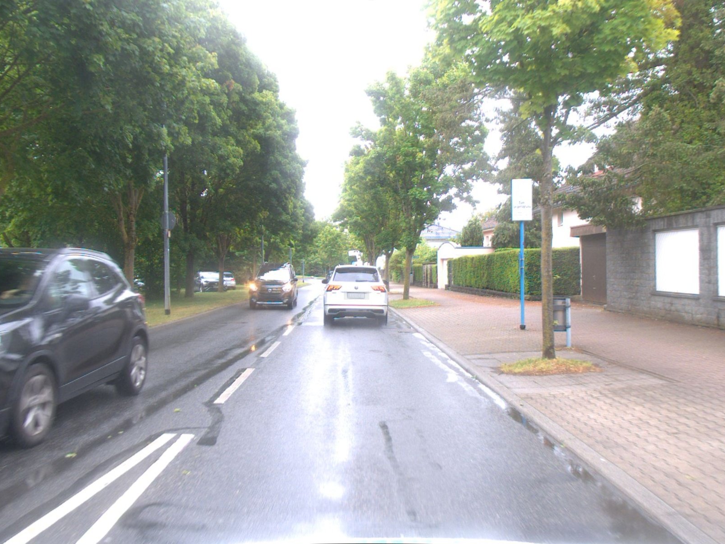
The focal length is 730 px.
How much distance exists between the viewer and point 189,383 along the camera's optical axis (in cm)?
952

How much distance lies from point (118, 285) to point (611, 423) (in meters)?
5.51

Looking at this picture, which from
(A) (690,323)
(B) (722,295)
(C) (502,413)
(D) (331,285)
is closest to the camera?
(C) (502,413)

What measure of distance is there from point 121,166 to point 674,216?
599 inches

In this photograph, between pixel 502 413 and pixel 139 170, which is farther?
pixel 139 170

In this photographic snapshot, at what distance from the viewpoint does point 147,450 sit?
600 centimetres

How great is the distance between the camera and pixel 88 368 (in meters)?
7.12

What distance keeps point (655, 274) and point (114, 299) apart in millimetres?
14259

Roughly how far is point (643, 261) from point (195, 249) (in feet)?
69.4

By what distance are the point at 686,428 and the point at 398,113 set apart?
96.9ft

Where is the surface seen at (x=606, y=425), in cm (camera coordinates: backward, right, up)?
(-702, 234, -141)

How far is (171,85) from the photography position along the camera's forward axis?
594 inches

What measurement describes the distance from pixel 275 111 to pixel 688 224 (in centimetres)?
2214

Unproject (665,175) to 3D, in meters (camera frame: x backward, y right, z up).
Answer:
(-18.07, 7.52, 2.29)

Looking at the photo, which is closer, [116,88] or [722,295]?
[722,295]

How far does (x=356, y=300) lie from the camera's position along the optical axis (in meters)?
19.5

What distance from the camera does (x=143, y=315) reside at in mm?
8733

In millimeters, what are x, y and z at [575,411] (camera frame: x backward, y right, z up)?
(-7717, 2250, -1407)

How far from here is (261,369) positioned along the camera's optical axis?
10.8 meters

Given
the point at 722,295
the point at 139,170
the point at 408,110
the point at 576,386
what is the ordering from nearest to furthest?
the point at 576,386, the point at 722,295, the point at 139,170, the point at 408,110

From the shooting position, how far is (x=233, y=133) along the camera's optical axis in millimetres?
28329

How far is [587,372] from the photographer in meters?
10.2

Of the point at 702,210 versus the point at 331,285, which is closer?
the point at 702,210
